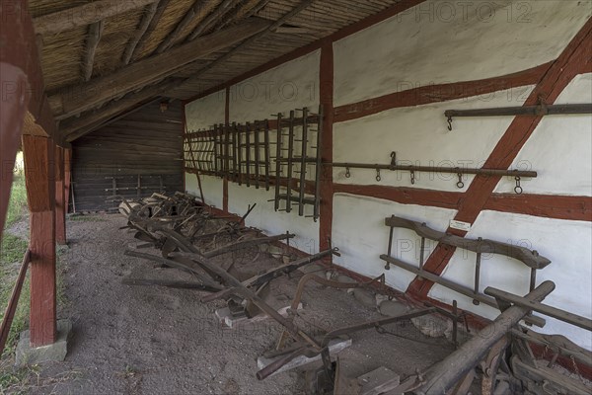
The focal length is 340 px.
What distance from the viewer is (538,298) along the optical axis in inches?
74.2

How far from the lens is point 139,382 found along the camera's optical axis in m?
2.25

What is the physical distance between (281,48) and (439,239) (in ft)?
10.5

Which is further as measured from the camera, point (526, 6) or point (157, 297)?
point (157, 297)

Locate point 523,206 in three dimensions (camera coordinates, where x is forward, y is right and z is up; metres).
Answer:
(2.33, 1.57, -0.06)

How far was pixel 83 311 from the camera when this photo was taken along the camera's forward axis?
3166 millimetres

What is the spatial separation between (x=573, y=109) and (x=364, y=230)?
6.71ft

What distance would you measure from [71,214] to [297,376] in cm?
752

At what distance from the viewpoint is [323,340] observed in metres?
2.08

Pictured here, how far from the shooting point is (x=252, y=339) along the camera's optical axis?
2.79 metres

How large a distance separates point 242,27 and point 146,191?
261 inches

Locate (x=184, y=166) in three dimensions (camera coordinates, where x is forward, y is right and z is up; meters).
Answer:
(9.12, -3.03, 0.84)

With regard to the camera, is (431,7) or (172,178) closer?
(431,7)

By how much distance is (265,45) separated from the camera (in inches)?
171

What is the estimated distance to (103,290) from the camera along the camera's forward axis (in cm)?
368

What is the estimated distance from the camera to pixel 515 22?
2.35 meters

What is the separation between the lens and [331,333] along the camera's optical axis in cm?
218

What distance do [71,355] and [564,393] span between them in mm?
3110

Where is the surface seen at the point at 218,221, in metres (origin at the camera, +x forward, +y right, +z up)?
(6.64, -1.52, -0.48)

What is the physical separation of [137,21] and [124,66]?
792 millimetres

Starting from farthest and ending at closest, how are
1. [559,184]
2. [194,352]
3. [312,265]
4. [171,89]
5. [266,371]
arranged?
[171,89] → [312,265] → [194,352] → [559,184] → [266,371]

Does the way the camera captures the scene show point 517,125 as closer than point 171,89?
Yes

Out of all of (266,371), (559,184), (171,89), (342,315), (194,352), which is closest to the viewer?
(266,371)
